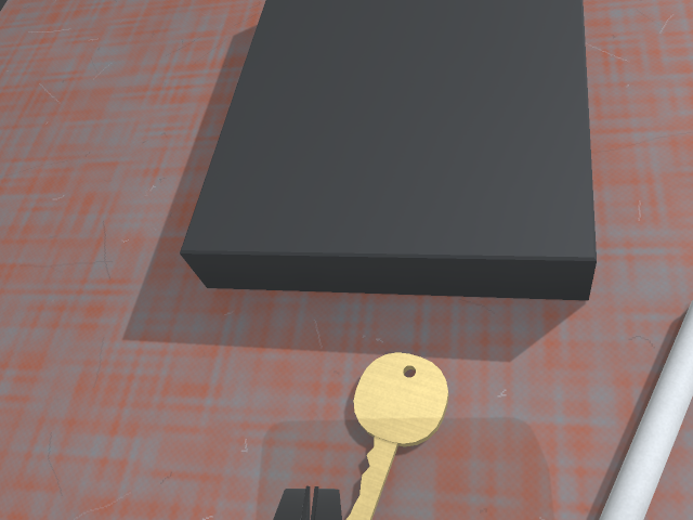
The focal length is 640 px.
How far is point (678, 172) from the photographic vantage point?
0.717 feet

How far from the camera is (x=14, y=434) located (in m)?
0.219

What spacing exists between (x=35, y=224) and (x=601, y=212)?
225 mm

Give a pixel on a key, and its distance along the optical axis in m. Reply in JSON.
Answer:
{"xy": [395, 416], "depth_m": 0.191}

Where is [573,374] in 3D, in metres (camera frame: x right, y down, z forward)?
(0.067, 0.034, 0.189)

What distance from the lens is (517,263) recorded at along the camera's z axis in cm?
18.8

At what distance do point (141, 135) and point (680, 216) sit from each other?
0.221 m

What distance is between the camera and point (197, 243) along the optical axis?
0.215 metres

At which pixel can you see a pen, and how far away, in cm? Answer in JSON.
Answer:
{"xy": [667, 407], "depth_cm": 17.0}

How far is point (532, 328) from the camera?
0.655 feet

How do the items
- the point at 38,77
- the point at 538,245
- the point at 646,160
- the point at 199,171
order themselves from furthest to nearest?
the point at 38,77, the point at 199,171, the point at 646,160, the point at 538,245

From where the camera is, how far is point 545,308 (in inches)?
7.97

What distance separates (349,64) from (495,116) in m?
0.064

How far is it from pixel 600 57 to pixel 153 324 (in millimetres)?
202

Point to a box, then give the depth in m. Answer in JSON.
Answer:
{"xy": [405, 153], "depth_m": 0.216}

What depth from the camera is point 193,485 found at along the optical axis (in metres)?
0.196

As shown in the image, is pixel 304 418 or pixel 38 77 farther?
pixel 38 77

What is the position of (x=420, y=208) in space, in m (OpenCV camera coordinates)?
(0.024, -0.016, 0.203)

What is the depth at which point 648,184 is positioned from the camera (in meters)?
0.219

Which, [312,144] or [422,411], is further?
[312,144]
